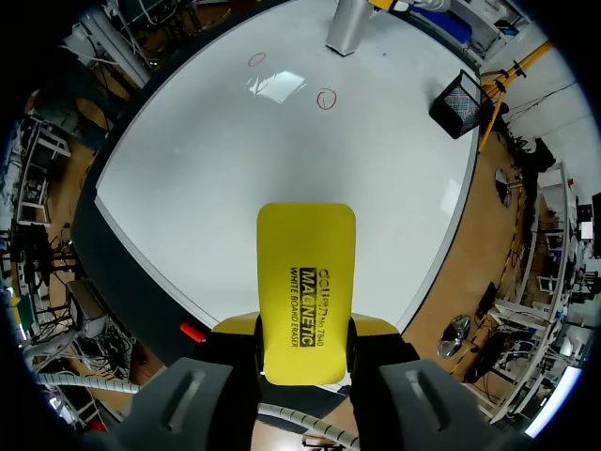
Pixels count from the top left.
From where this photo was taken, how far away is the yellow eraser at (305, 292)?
About 8.8 centimetres.
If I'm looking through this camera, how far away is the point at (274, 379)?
About 8.5 centimetres.
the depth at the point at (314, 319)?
About 8.7 centimetres.
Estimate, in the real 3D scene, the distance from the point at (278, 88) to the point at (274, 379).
About 33.5 centimetres.
